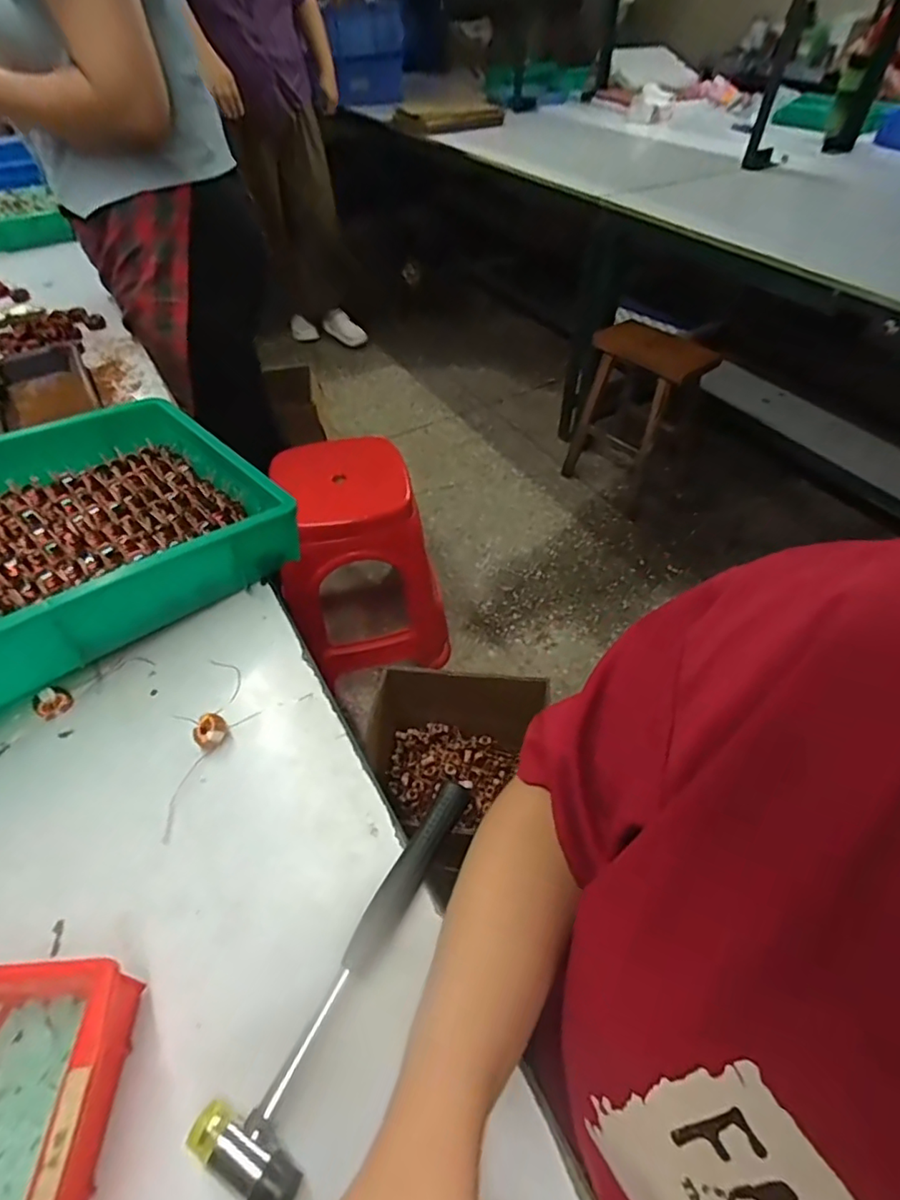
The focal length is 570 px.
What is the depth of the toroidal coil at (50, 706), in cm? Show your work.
Edges: (34, 712), (70, 693)
Actual size ≈ 3.4 cm
Size in the image = √((70 - 34)² + (712 - 693)²) = 41 px
Depth = focal length × actual size / size in the image = 570 × 3.4 / 41 = 47.3 cm
